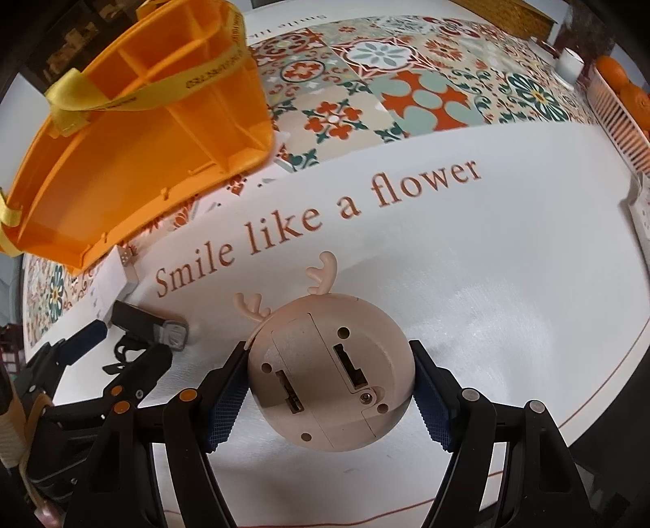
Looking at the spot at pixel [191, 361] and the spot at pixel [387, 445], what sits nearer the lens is the spot at pixel [387, 445].
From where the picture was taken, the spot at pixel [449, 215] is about 15.4 centimetres away.
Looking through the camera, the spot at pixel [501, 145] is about 15.8 centimetres away.
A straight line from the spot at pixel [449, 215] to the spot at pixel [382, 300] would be 7.6 centimetres long.
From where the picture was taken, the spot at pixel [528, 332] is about 13.2 centimetres away.
